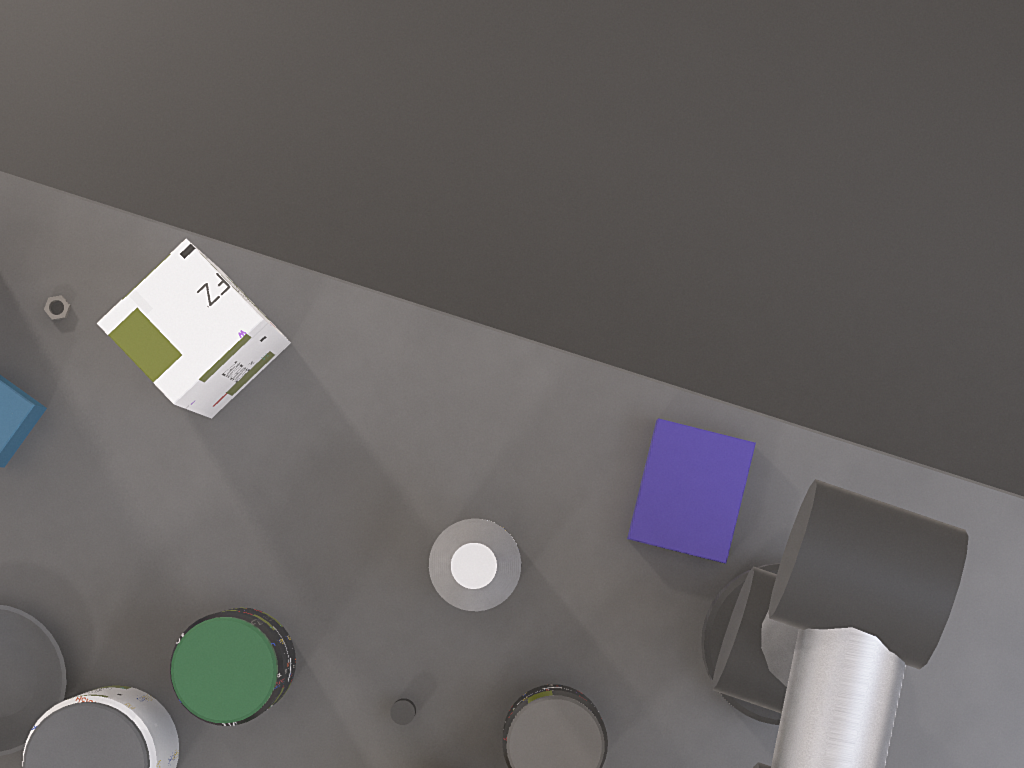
### I need to know if the jar at (x=232, y=666) is closer than 5 ft to the camera.
no

### Now find how far the jar at (x=232, y=666) is from the cap at (x=403, y=711).
Close to 0.5 ft.

### Could you tell me how far apart point (x=778, y=533) and the nut at (x=51, y=302) really are?
Roughly 1.8 ft.

### What depth would a depth sensor at the camera report for the bottle at (x=475, y=564)?
About 5.8 ft from the camera.

### depth of point (x=167, y=304)
Point (x=167, y=304) sits about 5.7 ft away.

### Does the cap at (x=403, y=711) or point (x=844, y=575) sit farther from the camera?
the cap at (x=403, y=711)

